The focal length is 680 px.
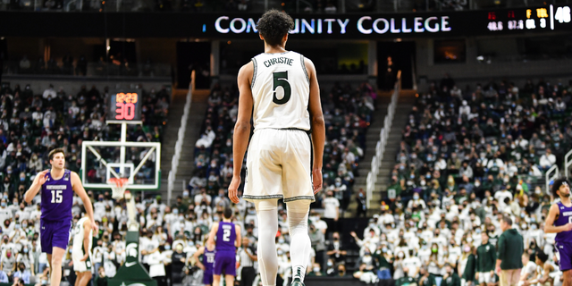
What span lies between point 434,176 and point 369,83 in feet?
31.6

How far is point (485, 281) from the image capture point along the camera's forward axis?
51.0 ft

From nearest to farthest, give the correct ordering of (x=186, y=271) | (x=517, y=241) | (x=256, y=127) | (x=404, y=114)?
(x=256, y=127), (x=517, y=241), (x=186, y=271), (x=404, y=114)

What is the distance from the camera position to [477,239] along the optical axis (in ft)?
55.9

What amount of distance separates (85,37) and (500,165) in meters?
16.4

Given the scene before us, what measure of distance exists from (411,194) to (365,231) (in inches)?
119

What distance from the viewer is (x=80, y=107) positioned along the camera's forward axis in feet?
90.5

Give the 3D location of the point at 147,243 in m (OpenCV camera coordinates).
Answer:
(-3.71, 2.68, 18.17)

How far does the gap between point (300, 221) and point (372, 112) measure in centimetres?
2314

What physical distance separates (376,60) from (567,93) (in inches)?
344

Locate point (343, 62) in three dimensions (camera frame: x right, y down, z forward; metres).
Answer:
(2.75, -3.86, 32.47)

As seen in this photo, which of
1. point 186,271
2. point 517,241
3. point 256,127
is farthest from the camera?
point 186,271

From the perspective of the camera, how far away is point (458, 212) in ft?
63.0

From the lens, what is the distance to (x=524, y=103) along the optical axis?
26391 mm

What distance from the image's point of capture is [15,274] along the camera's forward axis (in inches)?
685

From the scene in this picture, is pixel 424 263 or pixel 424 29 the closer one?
pixel 424 263

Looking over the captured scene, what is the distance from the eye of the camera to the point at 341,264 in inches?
687

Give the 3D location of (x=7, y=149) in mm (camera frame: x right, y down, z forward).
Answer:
(-10084, 243, 24672)

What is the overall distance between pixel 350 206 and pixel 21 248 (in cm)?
1077

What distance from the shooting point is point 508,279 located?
13.1 meters

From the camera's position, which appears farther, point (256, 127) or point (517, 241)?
point (517, 241)

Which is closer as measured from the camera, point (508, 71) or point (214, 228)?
point (214, 228)

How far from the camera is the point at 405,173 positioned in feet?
74.3
